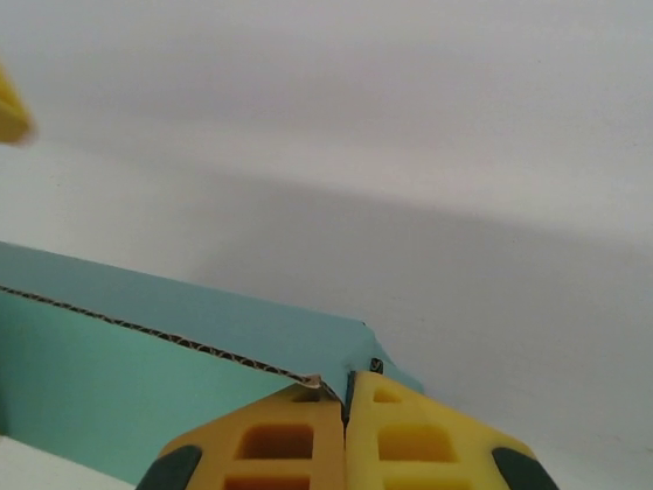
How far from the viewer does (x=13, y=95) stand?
6.70 inches

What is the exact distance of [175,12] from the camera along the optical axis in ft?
1.206

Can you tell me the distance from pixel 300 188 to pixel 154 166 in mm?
111

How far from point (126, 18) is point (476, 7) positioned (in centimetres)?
29.0

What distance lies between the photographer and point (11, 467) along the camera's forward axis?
0.837 feet

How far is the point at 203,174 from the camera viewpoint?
0.291m

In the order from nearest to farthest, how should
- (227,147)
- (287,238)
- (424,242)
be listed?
(424,242), (287,238), (227,147)

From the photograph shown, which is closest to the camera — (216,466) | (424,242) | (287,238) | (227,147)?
(216,466)

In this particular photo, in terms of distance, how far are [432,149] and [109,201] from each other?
21.3cm

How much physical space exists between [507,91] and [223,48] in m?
0.204

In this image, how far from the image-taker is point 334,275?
9.29 inches

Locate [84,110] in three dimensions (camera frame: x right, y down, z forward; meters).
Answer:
(-0.186, -0.104, 0.355)

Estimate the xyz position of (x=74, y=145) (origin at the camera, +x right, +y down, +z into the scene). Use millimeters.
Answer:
(-187, -74, 342)

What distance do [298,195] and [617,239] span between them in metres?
0.162

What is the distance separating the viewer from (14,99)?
0.171m

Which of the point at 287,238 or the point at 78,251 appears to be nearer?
the point at 287,238

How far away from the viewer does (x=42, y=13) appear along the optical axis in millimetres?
432

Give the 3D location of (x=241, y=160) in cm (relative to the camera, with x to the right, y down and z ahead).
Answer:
(-5.3, -5.3, 28.5)

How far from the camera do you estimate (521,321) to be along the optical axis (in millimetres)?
199

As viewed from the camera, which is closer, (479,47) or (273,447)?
(273,447)

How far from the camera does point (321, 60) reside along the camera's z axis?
0.296m

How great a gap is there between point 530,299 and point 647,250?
0.179 feet

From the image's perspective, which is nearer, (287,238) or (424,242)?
(424,242)
